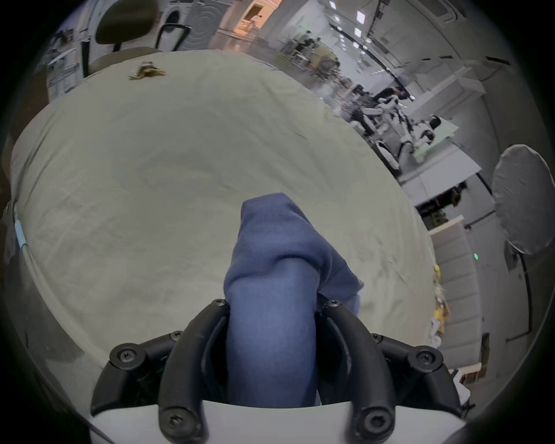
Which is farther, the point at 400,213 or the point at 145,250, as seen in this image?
the point at 400,213

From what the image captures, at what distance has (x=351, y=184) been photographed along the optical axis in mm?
428

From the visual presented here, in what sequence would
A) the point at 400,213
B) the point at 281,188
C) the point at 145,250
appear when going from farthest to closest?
the point at 400,213 → the point at 281,188 → the point at 145,250

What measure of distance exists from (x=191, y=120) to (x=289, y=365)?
0.347 m

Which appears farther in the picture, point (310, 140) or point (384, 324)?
point (310, 140)

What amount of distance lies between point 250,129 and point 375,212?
42.1 centimetres

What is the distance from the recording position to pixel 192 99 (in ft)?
0.838

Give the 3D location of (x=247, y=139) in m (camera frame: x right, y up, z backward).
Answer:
(-0.058, 0.158, -0.284)

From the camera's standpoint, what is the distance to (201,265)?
0.163 m

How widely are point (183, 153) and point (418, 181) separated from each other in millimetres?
3855

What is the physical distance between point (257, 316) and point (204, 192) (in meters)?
0.178

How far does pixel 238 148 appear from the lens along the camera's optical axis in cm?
26.3

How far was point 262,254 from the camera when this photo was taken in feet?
0.312

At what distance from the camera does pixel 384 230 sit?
44.7 centimetres

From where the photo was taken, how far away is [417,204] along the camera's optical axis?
2.233 metres

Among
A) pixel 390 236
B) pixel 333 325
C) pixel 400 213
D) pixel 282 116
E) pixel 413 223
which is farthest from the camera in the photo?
pixel 413 223

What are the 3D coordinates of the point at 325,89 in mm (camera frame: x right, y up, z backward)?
(1386, 3873, -3635)

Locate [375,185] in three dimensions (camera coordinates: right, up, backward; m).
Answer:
(0.380, 0.145, -0.558)

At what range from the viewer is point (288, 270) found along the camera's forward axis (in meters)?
0.090

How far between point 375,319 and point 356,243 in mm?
180

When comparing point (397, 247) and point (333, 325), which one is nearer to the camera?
point (333, 325)

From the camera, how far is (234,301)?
0.084 meters

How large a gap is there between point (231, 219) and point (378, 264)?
36.0cm
